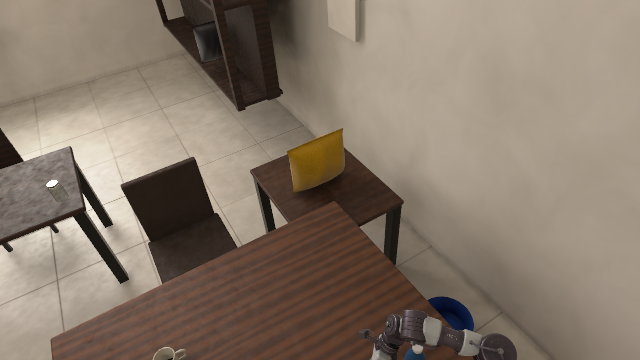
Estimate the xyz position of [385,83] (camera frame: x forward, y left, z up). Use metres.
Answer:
(2.514, -0.407, 0.599)

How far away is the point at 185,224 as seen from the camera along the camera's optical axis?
95.67 inches

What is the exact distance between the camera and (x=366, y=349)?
5.076 feet

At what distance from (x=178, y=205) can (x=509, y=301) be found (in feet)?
6.46

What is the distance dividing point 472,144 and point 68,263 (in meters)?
2.81

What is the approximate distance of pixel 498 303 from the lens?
2.41 meters

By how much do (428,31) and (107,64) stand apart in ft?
14.35

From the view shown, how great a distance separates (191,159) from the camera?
2212 mm

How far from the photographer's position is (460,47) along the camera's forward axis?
1884 mm

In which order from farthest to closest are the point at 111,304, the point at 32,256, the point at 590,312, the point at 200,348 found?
the point at 32,256, the point at 111,304, the point at 590,312, the point at 200,348

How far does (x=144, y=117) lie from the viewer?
4.28 meters

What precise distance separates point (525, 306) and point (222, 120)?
3.14 metres

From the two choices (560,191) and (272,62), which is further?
(272,62)

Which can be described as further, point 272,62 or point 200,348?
point 272,62

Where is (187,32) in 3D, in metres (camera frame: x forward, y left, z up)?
(4.359, 1.427, 1.588)

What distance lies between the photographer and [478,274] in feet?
8.08

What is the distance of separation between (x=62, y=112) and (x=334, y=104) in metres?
3.20

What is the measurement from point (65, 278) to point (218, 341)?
1.80 metres

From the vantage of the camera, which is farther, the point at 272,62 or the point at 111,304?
the point at 272,62

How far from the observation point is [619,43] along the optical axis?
130.8 cm

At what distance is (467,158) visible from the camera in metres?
2.14

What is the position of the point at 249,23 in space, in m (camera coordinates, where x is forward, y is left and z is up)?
(2.961, 0.515, 1.144)

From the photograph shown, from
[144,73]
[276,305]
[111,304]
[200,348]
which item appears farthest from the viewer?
[144,73]
